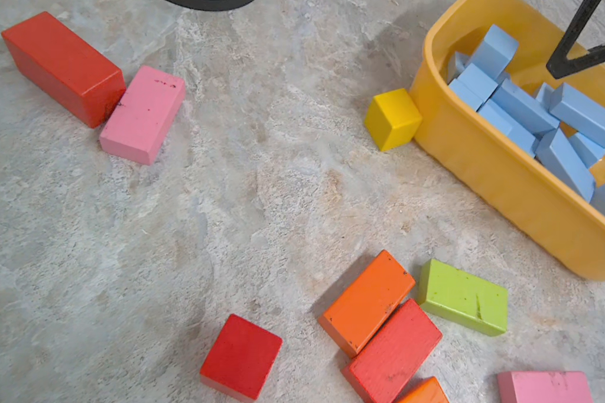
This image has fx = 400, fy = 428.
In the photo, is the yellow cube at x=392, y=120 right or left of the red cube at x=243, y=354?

Right.

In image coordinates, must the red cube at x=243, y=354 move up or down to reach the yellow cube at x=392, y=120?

Up.

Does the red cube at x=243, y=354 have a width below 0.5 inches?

No.

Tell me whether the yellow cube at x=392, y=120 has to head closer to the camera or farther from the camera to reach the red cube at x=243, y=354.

Closer.

